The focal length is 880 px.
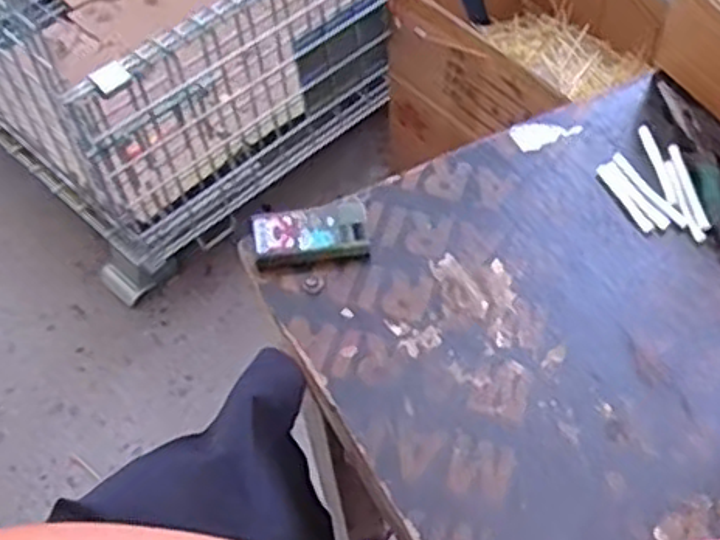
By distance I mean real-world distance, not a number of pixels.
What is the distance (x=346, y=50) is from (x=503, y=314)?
714 millimetres

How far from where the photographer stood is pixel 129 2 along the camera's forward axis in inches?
53.54

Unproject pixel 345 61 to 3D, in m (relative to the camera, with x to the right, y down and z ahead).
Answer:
(-0.016, -0.265, 1.148)

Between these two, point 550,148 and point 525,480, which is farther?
point 550,148

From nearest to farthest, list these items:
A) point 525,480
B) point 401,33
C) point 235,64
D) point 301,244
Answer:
point 525,480 → point 301,244 → point 235,64 → point 401,33

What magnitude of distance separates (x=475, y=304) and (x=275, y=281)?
118 mm

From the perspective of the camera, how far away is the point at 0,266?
1.285m

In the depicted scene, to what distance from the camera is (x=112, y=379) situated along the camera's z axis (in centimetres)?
114.9

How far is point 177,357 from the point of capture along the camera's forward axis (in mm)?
1165

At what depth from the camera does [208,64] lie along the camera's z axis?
1006mm

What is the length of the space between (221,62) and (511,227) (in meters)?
0.576

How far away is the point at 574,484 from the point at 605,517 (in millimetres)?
23

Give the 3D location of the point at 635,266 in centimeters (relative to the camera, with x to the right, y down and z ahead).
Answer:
(16.5, -0.2, 51.4)

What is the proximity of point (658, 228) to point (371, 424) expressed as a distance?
218 mm

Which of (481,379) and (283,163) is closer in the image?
(481,379)

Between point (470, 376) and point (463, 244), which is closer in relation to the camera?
point (470, 376)

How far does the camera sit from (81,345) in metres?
1.183

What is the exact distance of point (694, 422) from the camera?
45.2 cm

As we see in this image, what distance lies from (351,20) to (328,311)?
69.2cm

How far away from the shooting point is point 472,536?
42.2cm

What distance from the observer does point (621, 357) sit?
47.9 cm

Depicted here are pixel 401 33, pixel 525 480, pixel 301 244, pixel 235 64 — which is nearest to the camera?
pixel 525 480

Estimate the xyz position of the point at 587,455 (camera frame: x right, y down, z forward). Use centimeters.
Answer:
(11.9, 9.7, 44.7)
